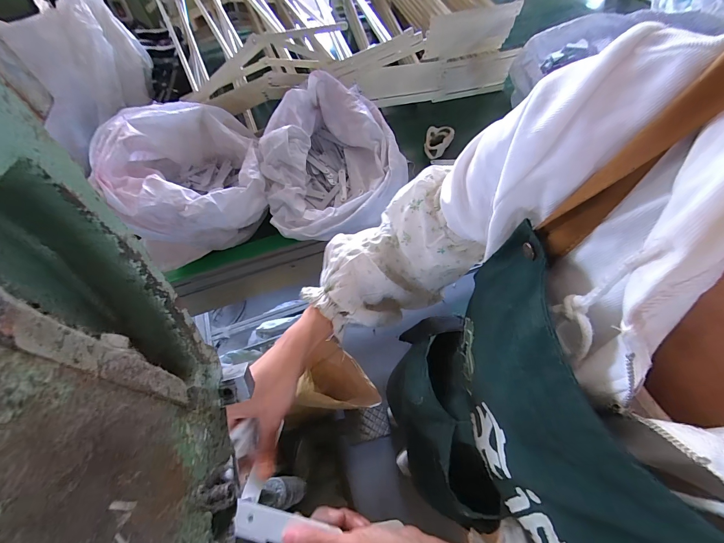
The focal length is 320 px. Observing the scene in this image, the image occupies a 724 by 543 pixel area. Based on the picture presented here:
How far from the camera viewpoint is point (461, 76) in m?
0.916

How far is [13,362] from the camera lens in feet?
0.280

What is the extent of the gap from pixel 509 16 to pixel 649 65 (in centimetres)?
86.2

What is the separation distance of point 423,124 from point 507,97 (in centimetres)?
27.5

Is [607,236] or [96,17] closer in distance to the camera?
[607,236]

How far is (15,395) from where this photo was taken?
83 millimetres

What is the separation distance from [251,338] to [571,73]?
1.393 metres

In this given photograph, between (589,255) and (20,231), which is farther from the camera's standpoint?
(589,255)

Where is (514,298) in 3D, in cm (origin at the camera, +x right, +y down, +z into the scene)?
(10.7, 1.9, 22.7)

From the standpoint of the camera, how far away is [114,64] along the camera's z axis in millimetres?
813

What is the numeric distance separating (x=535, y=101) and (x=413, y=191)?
0.156 m

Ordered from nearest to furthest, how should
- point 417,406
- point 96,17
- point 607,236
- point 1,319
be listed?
point 1,319 → point 607,236 → point 417,406 → point 96,17

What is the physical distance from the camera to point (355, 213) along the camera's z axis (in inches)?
25.25

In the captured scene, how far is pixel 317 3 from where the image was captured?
4.070ft

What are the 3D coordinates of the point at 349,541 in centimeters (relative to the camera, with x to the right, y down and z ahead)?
(-1.0, 21.1, 25.2)

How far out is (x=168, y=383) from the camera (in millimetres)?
152

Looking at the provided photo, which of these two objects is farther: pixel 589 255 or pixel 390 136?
pixel 390 136

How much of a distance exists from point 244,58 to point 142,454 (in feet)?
2.877

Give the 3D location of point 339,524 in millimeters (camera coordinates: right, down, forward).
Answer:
(-19, 212, 270)

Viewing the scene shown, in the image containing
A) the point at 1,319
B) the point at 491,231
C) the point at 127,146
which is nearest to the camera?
the point at 1,319

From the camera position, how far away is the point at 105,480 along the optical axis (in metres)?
0.103

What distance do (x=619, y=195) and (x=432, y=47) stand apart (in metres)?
0.828

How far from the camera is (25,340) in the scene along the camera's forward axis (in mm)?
90
